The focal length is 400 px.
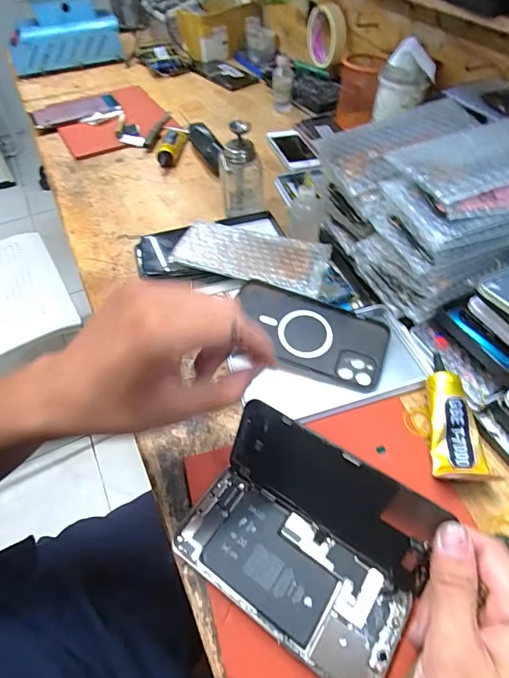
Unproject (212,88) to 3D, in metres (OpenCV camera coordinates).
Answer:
(-0.085, -0.506, 0.814)

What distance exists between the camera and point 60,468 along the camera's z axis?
3.455 ft

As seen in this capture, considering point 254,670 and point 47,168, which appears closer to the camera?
point 254,670

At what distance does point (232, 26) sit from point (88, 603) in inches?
40.25

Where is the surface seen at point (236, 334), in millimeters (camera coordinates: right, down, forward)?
(-10, -3, 220)

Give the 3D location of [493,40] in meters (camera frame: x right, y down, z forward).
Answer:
(0.280, -0.349, 0.472)

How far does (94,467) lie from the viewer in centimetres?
106.0

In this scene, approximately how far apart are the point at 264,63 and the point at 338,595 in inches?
38.90

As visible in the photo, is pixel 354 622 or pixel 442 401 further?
pixel 442 401

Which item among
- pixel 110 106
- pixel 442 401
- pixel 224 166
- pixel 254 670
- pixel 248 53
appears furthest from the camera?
pixel 248 53

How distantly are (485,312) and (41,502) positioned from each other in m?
1.066

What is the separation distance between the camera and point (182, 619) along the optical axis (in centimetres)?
41.9

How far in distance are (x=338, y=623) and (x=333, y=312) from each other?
0.891 feet

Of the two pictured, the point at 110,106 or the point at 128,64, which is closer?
the point at 110,106

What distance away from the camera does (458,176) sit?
1.099 ft

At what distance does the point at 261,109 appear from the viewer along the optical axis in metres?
0.783

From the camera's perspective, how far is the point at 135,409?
221 millimetres

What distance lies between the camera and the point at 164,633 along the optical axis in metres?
0.406

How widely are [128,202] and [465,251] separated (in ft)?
1.508

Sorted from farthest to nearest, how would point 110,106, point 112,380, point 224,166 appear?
point 110,106 > point 224,166 > point 112,380

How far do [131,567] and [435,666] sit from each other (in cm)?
34.6

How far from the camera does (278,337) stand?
0.414 metres

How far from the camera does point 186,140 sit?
68.4cm
